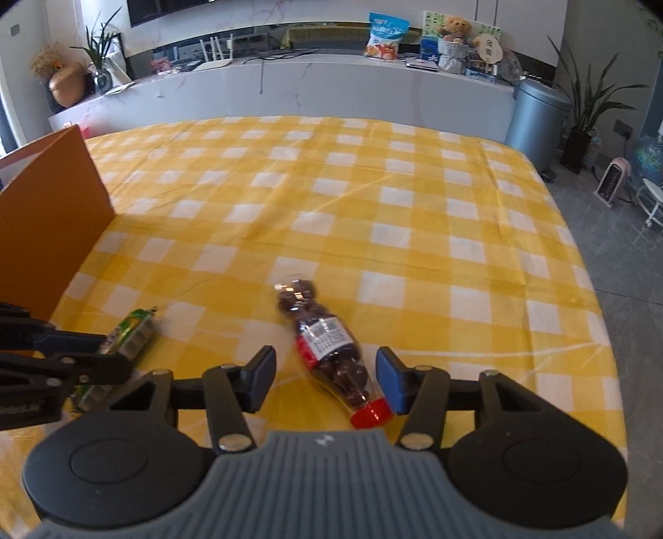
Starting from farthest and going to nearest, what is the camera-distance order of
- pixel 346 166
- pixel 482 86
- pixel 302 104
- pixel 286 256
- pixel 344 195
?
pixel 302 104, pixel 482 86, pixel 346 166, pixel 344 195, pixel 286 256

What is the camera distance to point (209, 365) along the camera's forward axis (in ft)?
0.568

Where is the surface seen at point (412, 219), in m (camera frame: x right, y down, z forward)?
(0.073, -0.051, 0.253)

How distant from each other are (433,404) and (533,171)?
1.281 ft

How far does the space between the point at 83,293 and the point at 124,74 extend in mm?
2018

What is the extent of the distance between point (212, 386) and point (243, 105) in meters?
1.575

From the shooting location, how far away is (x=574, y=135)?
1030 mm

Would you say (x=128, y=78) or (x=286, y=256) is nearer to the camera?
(x=286, y=256)

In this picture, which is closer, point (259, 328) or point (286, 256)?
point (259, 328)

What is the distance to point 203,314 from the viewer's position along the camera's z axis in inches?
7.73

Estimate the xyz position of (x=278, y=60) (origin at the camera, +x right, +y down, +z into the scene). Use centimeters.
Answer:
(-22.4, -102.3, 118.0)

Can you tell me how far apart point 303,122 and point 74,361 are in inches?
15.33

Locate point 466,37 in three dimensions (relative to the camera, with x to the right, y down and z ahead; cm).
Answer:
(64.6, -111.2, 99.0)

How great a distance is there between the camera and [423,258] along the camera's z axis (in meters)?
0.224

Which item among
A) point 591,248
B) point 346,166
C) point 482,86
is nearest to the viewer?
point 346,166

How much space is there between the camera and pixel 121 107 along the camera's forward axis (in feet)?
4.472

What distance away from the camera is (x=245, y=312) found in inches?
7.77

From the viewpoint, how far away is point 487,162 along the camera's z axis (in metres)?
0.325

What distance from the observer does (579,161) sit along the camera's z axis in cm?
109.5

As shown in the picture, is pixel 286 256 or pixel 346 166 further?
pixel 346 166

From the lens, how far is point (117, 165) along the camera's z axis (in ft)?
1.174

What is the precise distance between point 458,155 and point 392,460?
14.53 inches

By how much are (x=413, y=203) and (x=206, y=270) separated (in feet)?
0.604
